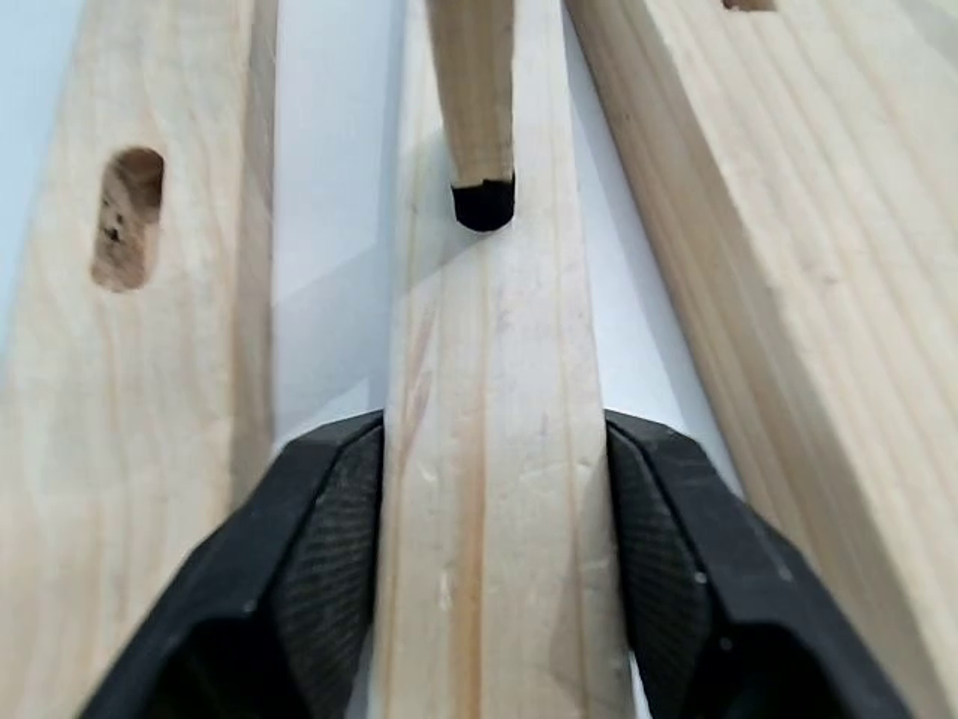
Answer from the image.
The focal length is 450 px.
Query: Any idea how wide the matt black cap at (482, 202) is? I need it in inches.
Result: Close to 0.5 inches.
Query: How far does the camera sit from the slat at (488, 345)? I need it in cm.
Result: 8.8 centimeters or so.
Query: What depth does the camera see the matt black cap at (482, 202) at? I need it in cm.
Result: I'd say 9.0 centimeters.
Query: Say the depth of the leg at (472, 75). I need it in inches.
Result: Maybe 2.6 inches.
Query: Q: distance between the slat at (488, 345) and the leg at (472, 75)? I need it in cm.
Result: approx 4.3 centimeters
